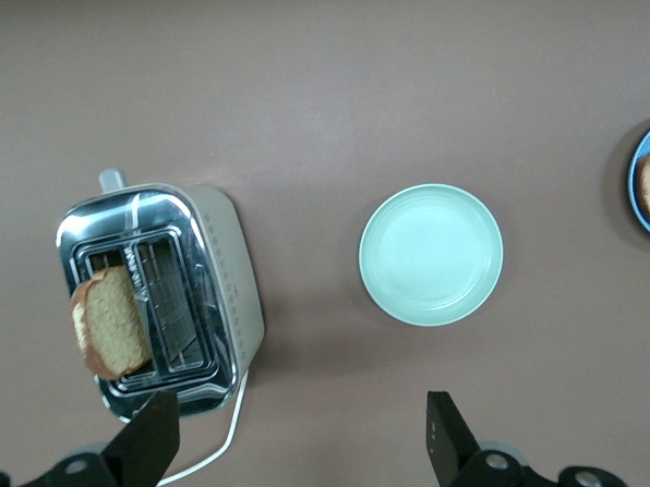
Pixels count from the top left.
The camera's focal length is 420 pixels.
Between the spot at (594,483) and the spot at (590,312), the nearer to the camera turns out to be the spot at (594,483).
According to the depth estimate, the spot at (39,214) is 613 mm from the camera.
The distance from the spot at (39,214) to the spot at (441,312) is 597 mm.
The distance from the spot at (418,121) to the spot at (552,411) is 475 mm.
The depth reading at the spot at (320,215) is 601 mm.
